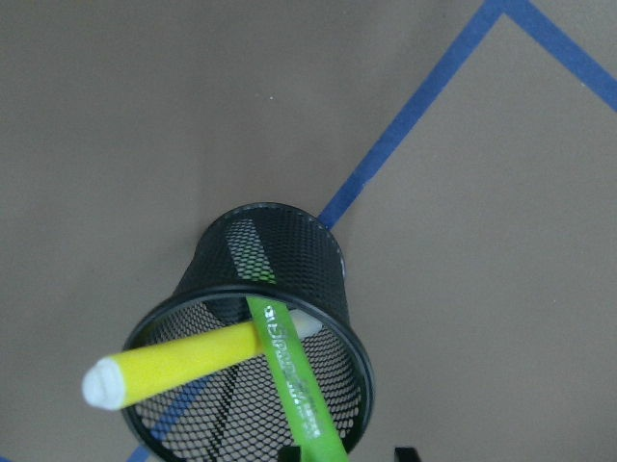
The green pen seen at x=290, y=370 lies at roughly 17.3 centimetres from the camera.
Measured from the camera, the spot at pixel x=233, y=214 is 22.8 centimetres away.
The range from the camera to the yellow pen seen at x=174, y=368 is 14.9 centimetres.
Of the spot at pixel x=565, y=372 and the spot at pixel x=175, y=196, the more distant from the viewpoint is the spot at pixel x=565, y=372.
From where the picture was taken, the spot at pixel x=143, y=206 is about 23.0 centimetres away.
Depth comparison of the spot at pixel x=519, y=92 and the spot at pixel x=482, y=393: the farther is the spot at pixel x=482, y=393.
Judging by eye, the spot at pixel x=249, y=270 is 16.2 centimetres from the camera.
